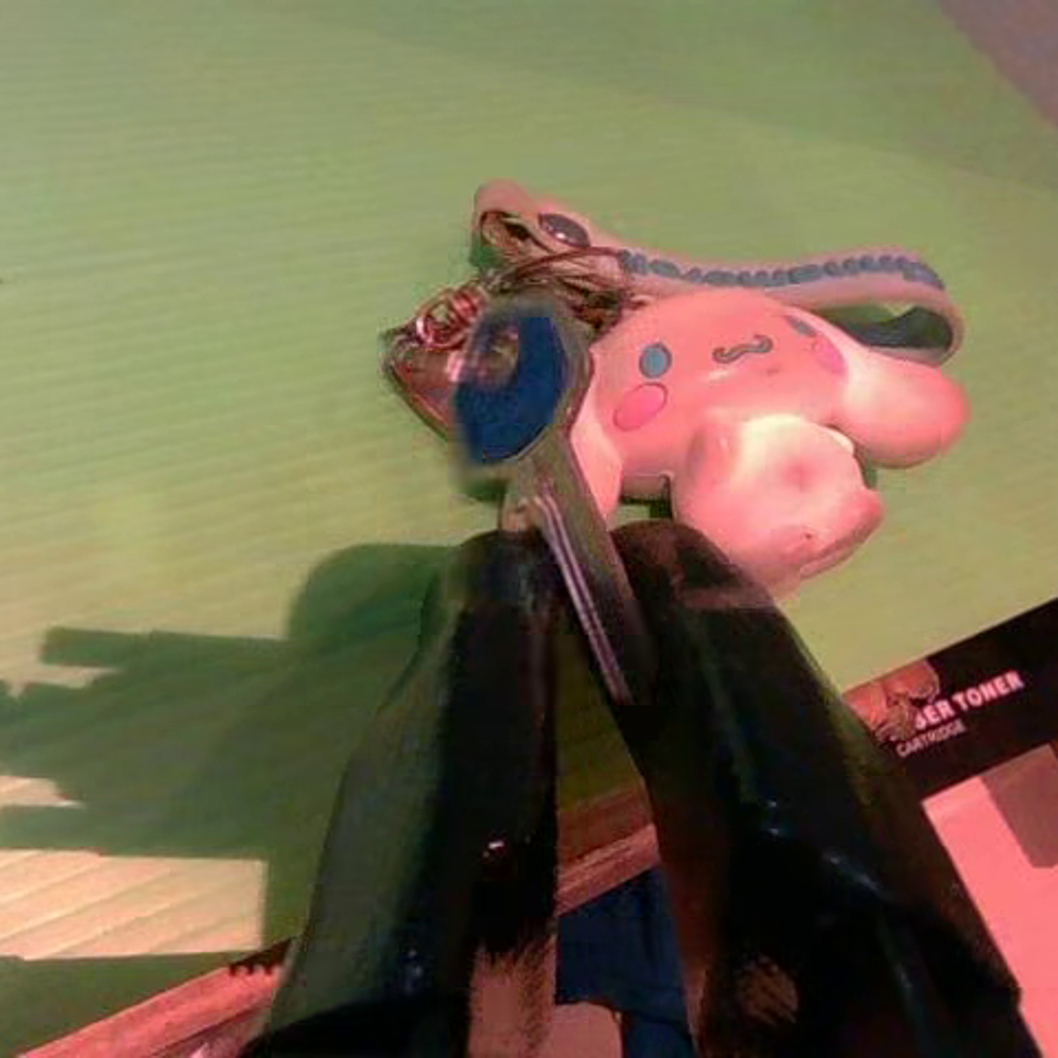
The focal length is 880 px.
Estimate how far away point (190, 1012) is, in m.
0.08
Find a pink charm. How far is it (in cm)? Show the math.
Position in the image: (735, 406)
Opposite edges: (593, 357), (870, 487)
Span in the image = √((870 − 593)² + (487 − 357)²) = 306 px
Physical span ≈ 4.1 cm
Distance from the camera = focal length × physical span ÷ span in the image = 880 × 4.1 ÷ 306 = 11.8 cm
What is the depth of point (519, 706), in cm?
7.4
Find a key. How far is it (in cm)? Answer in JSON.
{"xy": [525, 364], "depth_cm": 11.9}
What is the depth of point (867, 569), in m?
0.12
